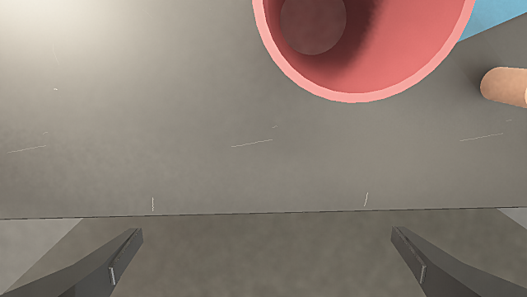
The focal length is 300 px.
The separation between the fingertips and the cylinder measures 6.6 inches.
The straight-line distance between the gripper tips and the cup is 4.1 inches.
Measured from the fingertips, the surface at (496,190) is 7.9 inches away.
In the eye-in-hand camera, the up/down gap between the gripper's aim and the surface at (76,114) is 1.1 inches up.
